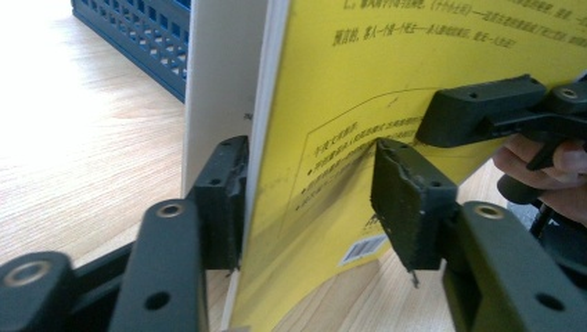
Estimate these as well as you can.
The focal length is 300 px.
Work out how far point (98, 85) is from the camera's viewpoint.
284 mm
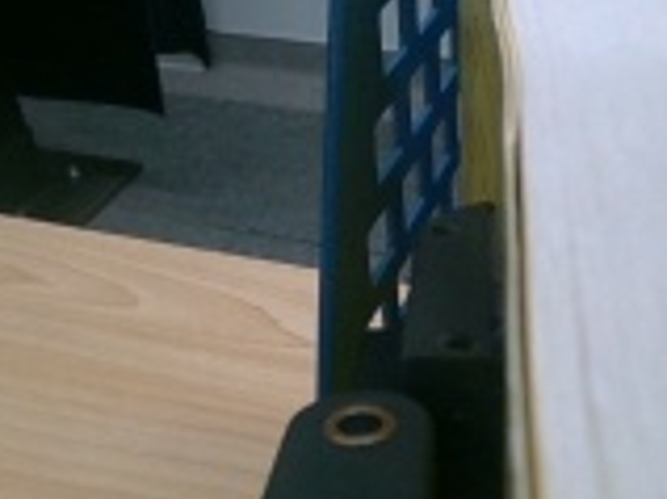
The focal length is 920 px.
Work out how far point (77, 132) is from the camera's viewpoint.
1887 mm
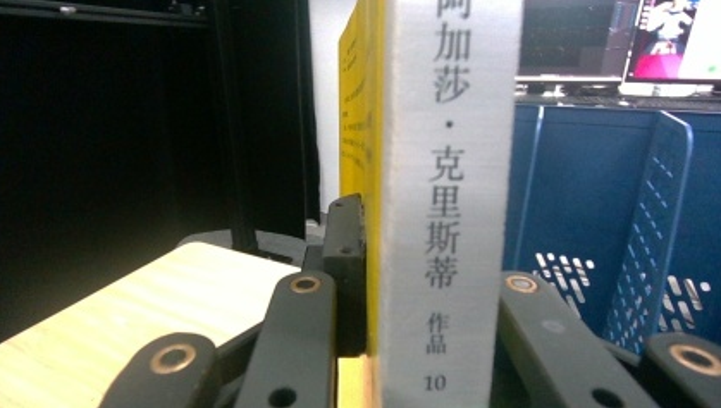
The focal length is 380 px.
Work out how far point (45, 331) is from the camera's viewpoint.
465 mm
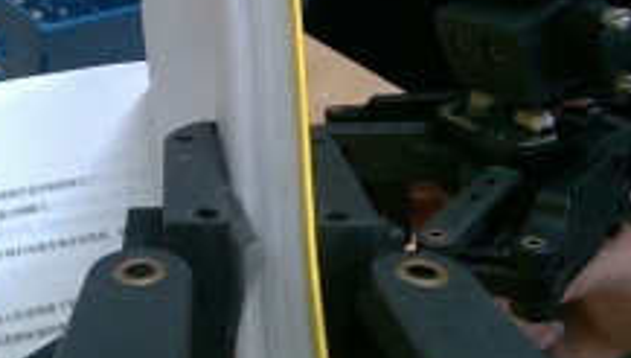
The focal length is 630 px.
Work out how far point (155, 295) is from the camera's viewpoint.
70 mm
